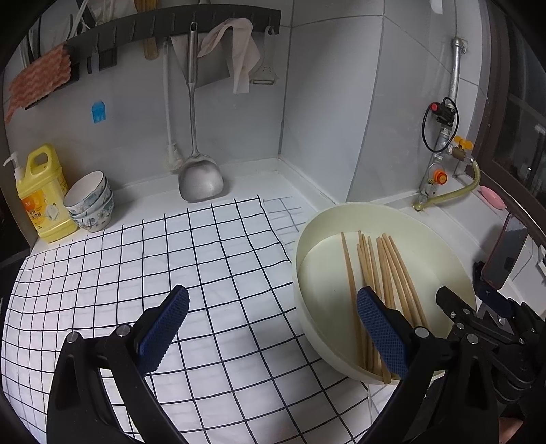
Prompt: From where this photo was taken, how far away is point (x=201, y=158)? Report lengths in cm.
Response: 39.2 cm.

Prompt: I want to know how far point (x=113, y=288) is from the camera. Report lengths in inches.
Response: 9.8 in.

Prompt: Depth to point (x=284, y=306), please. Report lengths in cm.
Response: 26.4 cm.

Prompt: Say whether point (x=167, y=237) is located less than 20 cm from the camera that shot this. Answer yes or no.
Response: No.

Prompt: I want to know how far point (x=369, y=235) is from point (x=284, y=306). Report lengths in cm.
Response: 19.6 cm.

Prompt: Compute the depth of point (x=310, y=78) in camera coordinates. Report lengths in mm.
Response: 344 mm.

